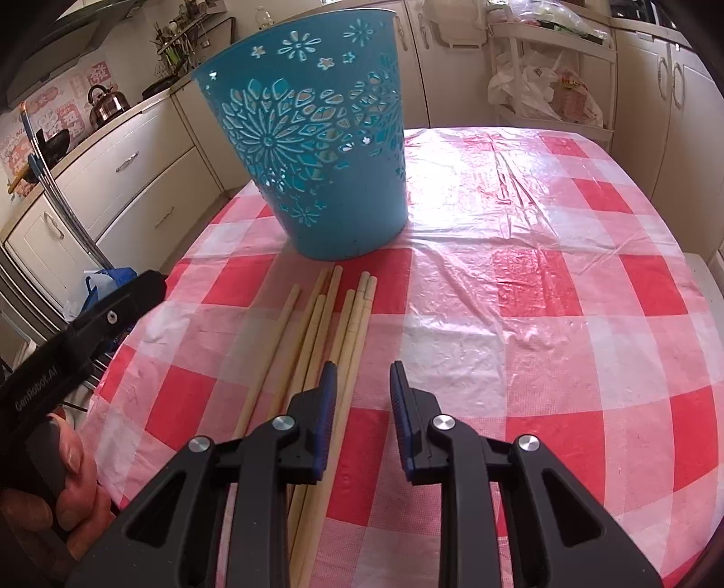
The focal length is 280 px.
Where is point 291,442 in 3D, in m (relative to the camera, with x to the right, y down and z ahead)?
(-0.021, 0.041, 0.072)

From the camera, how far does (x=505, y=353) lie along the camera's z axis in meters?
0.13

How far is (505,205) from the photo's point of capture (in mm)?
200

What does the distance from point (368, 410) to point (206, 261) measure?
217 mm

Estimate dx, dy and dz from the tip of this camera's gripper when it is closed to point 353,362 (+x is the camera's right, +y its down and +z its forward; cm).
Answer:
(-0.7, -0.5, 1.4)

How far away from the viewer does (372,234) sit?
0.610 feet

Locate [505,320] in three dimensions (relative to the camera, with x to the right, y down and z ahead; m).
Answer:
(0.078, 0.010, 0.140)

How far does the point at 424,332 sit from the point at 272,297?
4.31 inches

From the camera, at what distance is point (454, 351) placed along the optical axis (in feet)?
0.45

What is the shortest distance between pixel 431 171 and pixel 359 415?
236mm

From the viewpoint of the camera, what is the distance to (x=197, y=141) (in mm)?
1057

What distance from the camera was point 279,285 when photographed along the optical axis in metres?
0.20

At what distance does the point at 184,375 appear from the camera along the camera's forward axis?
6.40 inches

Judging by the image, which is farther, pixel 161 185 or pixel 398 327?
pixel 161 185

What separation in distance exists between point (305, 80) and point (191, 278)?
8.31 inches

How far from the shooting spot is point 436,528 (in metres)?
0.09

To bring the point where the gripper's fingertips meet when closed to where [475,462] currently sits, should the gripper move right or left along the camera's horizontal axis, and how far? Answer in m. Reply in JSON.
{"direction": "right", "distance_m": 0.029}

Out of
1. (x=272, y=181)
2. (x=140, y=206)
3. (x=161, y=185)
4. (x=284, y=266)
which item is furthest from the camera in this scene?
(x=161, y=185)

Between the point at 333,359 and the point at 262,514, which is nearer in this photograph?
the point at 262,514

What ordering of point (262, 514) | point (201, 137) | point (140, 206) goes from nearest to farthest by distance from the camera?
point (262, 514), point (140, 206), point (201, 137)

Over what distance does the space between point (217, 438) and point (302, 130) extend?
0.17m

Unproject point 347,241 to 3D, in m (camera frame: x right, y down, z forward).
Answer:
(-0.011, -0.041, 0.185)

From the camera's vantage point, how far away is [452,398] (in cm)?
12.2

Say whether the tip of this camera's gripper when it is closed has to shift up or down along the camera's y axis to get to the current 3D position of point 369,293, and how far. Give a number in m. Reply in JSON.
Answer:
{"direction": "up", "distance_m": 0.042}

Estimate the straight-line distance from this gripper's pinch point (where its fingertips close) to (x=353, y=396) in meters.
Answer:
0.01

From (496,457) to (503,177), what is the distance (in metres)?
0.25

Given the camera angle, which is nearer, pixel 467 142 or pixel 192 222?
pixel 467 142
